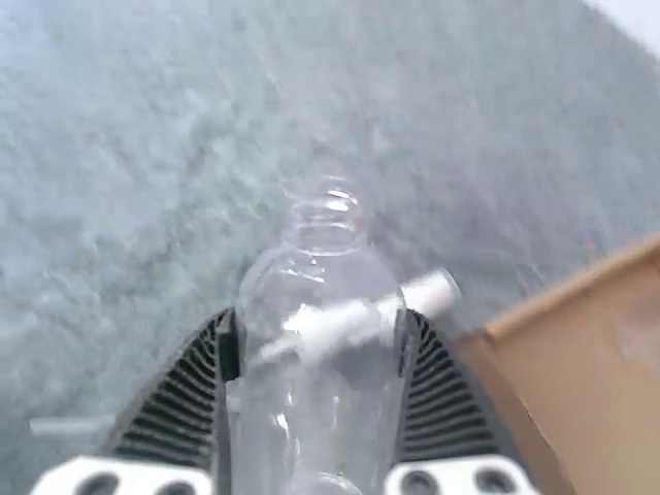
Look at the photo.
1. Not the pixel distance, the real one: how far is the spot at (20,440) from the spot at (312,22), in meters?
Approximately 0.313 m
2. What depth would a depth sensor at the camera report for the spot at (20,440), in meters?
Approximately 0.209 m
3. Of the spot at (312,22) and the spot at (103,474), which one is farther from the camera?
The spot at (312,22)
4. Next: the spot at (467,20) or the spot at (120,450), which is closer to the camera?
The spot at (120,450)
